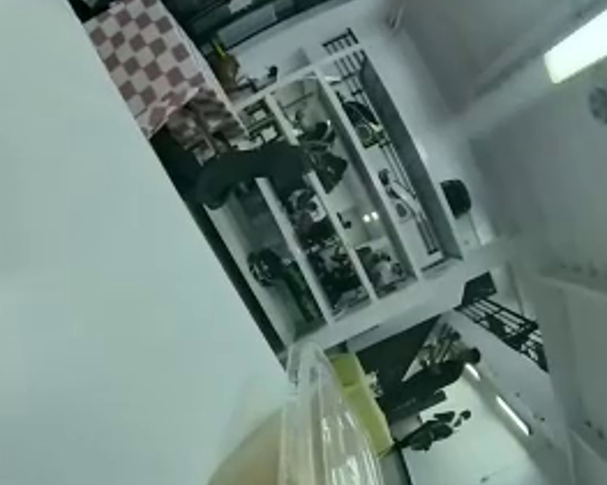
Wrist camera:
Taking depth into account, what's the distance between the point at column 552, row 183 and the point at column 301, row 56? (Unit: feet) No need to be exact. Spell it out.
twenty-three feet
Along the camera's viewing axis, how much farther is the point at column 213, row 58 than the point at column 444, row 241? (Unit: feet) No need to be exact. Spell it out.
fourteen feet
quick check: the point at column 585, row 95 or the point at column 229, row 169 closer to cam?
the point at column 229, row 169
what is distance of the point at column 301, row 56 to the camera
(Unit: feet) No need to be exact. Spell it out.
twenty-eight feet
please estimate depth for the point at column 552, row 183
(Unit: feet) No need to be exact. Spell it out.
ten feet
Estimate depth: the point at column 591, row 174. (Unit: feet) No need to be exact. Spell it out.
eight feet
